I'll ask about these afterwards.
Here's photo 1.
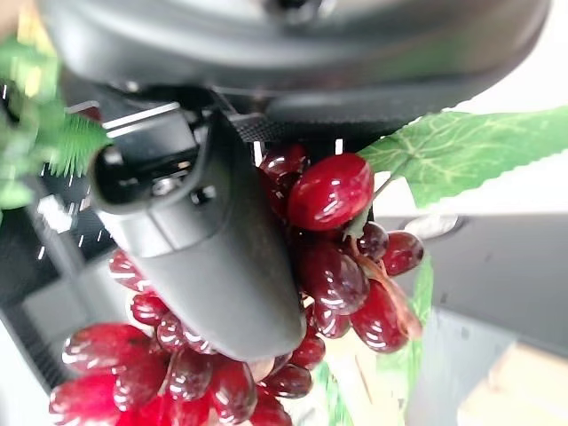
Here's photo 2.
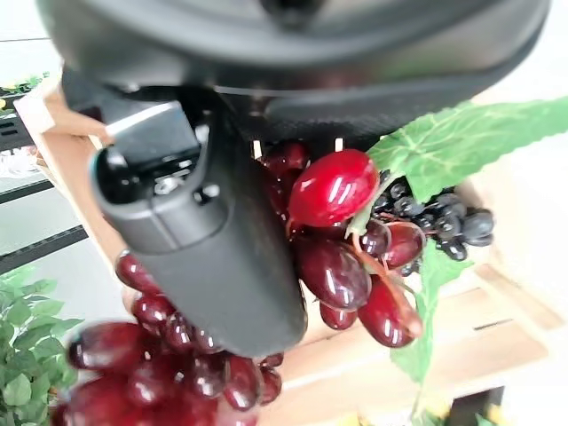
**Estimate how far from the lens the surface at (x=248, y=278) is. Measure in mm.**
67 mm

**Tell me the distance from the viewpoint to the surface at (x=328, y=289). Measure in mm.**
86 mm

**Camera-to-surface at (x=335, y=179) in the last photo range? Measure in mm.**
84 mm

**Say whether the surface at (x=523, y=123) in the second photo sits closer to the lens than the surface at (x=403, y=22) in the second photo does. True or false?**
false

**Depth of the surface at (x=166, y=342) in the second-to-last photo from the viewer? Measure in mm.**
99 mm

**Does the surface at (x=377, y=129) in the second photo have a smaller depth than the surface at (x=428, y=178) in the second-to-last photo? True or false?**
true

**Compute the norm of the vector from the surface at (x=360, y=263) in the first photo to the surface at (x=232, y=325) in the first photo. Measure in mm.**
61 mm

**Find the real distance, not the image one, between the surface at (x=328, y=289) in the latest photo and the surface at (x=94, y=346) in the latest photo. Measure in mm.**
87 mm

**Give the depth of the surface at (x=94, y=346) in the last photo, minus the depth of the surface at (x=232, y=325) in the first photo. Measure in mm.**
25 mm

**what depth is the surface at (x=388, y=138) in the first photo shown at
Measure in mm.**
117 mm

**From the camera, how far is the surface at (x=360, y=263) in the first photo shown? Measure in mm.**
111 mm

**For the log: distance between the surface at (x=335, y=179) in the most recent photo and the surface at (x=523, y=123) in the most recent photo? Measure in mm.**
93 mm

